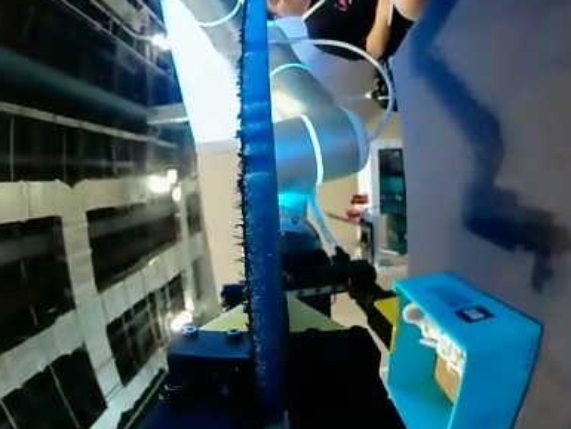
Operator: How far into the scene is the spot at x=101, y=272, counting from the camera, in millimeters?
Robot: 4359 mm or so.
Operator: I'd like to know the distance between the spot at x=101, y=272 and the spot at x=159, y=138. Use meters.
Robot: About 2.840 m.
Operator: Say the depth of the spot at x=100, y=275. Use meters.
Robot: Maybe 4.323 m.
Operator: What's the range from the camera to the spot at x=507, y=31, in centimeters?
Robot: I'd estimate 32.9 cm.
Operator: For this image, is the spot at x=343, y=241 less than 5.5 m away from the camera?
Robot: Yes.
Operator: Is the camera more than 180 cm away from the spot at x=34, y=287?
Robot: Yes.
